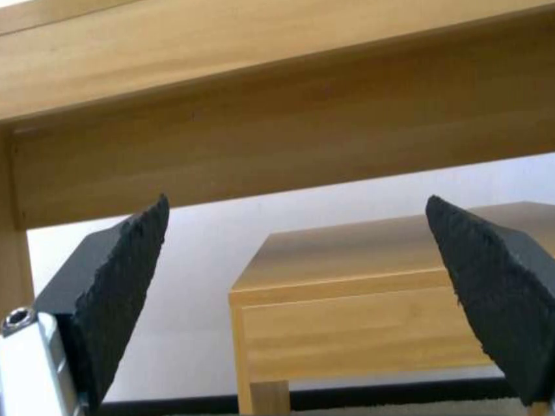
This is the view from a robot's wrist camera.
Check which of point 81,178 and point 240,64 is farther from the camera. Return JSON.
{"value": "point 81,178"}
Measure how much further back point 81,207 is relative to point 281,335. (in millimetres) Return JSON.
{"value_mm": 404}
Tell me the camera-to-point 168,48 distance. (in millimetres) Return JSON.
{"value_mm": 324}
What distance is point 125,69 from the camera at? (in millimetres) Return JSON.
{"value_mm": 332}
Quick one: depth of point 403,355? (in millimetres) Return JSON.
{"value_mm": 349}
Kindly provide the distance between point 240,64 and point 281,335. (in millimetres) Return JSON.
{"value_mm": 226}
